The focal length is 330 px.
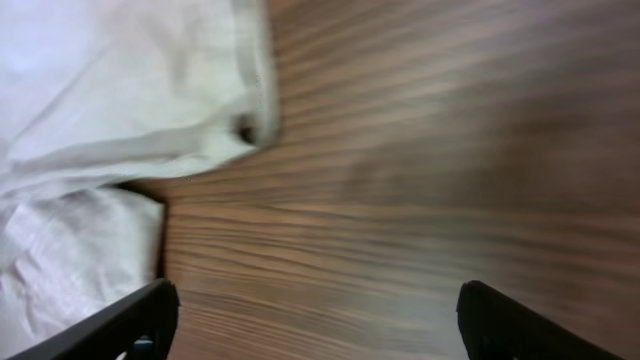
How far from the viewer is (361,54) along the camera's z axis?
0.161 m

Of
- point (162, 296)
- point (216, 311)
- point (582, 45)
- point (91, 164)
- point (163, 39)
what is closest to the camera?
point (162, 296)

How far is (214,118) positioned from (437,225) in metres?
0.149

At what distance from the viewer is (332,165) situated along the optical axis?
0.595 feet

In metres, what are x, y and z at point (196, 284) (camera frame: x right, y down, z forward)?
(-0.095, 0.084, 0.256)

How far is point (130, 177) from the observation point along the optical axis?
0.854 ft

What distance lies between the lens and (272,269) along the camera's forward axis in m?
0.218

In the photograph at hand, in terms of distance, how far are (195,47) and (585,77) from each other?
202 millimetres

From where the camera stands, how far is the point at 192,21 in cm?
20.0

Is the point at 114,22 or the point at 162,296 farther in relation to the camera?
the point at 114,22

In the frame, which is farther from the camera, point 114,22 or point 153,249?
point 153,249

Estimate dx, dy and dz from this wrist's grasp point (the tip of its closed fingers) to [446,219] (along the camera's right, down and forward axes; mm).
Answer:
(65, -14, 67)

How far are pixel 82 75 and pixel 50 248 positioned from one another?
207 mm

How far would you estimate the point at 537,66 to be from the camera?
132mm

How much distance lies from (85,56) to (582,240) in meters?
0.338

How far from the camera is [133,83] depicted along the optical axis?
0.234 meters

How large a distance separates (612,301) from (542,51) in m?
0.111

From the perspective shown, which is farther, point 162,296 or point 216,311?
point 216,311

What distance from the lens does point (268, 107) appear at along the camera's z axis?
0.190 m

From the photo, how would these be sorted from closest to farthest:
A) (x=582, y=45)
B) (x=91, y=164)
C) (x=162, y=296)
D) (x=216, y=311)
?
1. (x=162, y=296)
2. (x=582, y=45)
3. (x=216, y=311)
4. (x=91, y=164)

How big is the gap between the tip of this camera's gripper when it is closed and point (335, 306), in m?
0.118

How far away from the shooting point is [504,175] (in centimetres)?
14.6

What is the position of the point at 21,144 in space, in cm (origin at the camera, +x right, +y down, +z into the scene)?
(-29.7, -3.4, 32.3)

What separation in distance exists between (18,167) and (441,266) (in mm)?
416

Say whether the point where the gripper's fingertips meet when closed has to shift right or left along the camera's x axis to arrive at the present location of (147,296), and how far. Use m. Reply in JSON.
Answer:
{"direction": "left", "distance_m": 0.041}

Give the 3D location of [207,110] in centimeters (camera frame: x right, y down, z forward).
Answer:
(-7.1, -4.4, 21.1)

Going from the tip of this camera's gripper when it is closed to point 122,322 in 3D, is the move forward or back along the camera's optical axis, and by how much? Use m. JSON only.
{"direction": "back", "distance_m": 0.026}
